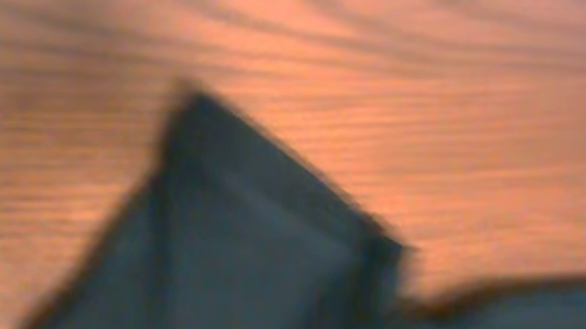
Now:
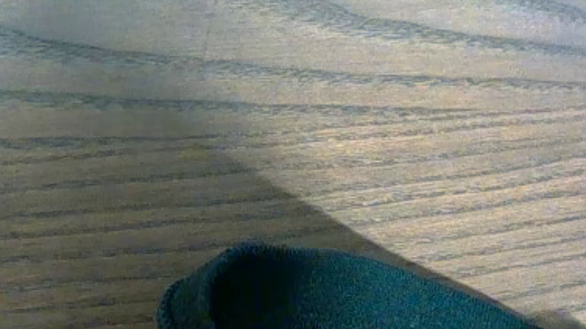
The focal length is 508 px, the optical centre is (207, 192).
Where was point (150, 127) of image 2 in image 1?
[114, 70]
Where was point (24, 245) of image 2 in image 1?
[46, 125]
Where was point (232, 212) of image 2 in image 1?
[156, 118]
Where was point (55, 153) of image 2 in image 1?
[63, 79]
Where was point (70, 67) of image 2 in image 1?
[72, 34]
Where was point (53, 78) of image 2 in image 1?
[62, 40]
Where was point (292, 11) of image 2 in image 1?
[198, 11]
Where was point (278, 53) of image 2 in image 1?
[187, 35]
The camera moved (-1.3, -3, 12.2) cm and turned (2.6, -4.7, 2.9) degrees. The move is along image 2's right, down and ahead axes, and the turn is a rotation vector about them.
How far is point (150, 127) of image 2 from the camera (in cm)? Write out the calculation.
In image 1: (114, 70)
Lens distortion: small
Without the rotation = (114, 70) rotated by (-2.6, 4.7, -2.9) degrees = (152, 99)
Disparity in y = 99 - 127 = -28 px
Pixels from centre = 99 - 192 = -93 px
Depth = (focal length * move down - pixels from centre * move ahead) / disparity = (508 * (-3) - (-93) * 12.2) / (-28) = (-1524 - (-1134.6)) / (-28) = -389.4 / (-28) = 13.9 cm
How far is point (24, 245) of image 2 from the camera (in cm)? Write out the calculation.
In image 1: (46, 125)
Lens distortion: small
Without the rotation = (46, 125) rotated by (-2.6, 4.7, -2.9) degrees = (89, 157)
Disparity in y = 157 - 245 = -88 px
Pixels from centre = 157 - 192 = -35 px
Depth = (focal length * move down - pixels from centre * move ahead) / disparity = (508 * (-3) - (-35) * 12.2) / (-88) = (-1524 - (-427)) / (-88) = -1097 / (-88) = 12.5 cm
